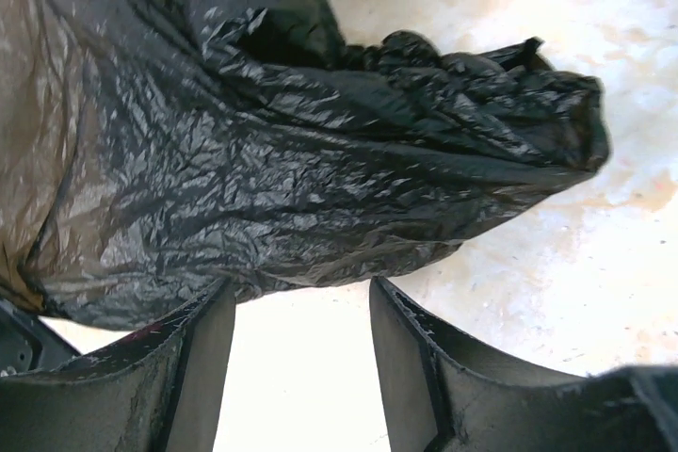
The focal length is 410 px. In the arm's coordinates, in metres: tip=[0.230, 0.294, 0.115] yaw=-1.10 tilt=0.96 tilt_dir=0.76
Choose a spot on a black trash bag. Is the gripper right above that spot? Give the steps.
Black trash bag: pixel (205, 145)
Spot straight below the gripper: (332, 277)
Error right in the picture ≈ -0.053 m
Error up in the picture ≈ 0.059 m
Picture right, in the arm's axes = (cos(yaw), sin(yaw)) = (cos(-1.10), sin(-1.10)) = (0.454, -0.891)
Picture up, in the arm's axes = (-sin(yaw), cos(yaw)) = (0.891, 0.454)
Move = error right × picture right + error up × picture up = -0.053 × (0.454, -0.891) + 0.059 × (0.891, 0.454) = (0.029, 0.074) m
Target = tip + move = (0.230, 0.294) + (0.029, 0.074) = (0.259, 0.368) m
Distance to move = √(0.029² + 0.074²) = 0.079 m
Lined up (within 0.02 m)? 0.079 ≥ 0.02, so no
